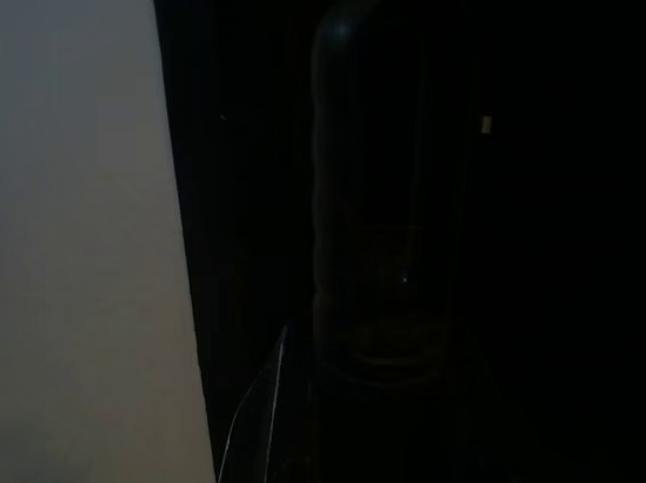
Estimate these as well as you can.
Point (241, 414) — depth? ~7.4 cm.
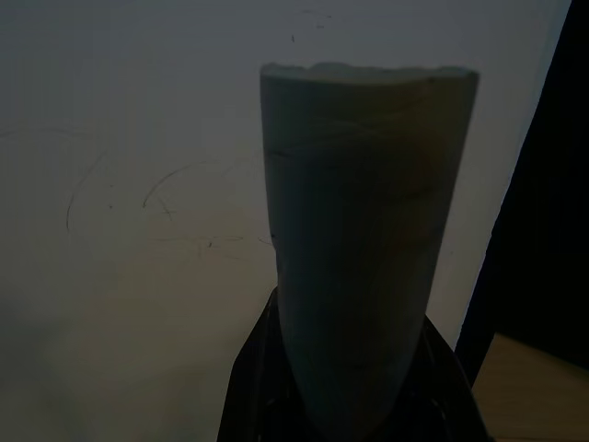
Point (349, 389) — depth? ~6.6 cm.
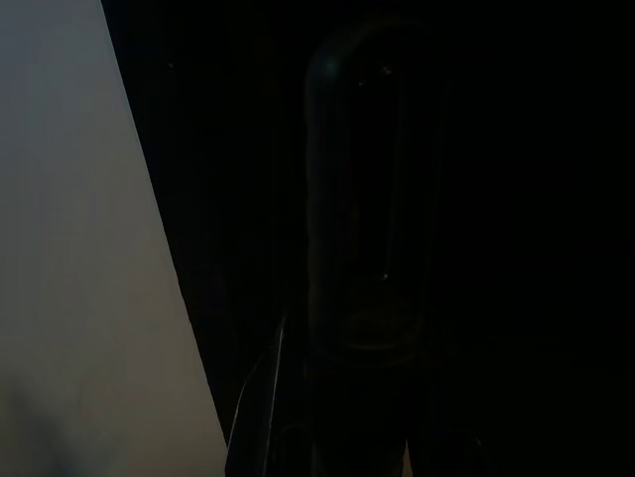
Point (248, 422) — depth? ~7.0 cm.
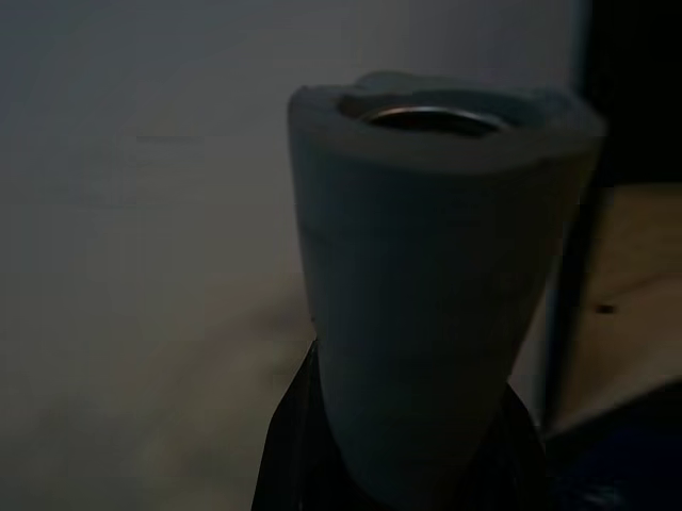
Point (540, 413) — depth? ~62.3 cm.
